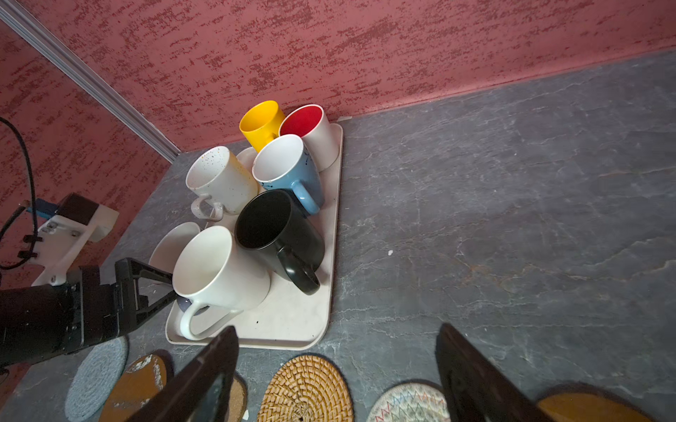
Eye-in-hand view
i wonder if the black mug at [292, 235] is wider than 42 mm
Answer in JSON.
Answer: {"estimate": true}
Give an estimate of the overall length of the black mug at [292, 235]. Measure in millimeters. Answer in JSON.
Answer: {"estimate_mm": 121}
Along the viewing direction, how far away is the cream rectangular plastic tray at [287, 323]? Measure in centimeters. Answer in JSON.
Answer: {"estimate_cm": 30.3}
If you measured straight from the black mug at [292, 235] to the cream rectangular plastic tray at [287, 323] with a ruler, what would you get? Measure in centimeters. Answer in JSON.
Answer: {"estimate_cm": 11.4}
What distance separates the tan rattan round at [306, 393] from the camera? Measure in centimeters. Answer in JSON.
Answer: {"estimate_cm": 25.1}
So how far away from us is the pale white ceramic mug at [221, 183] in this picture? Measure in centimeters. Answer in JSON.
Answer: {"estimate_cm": 38.8}
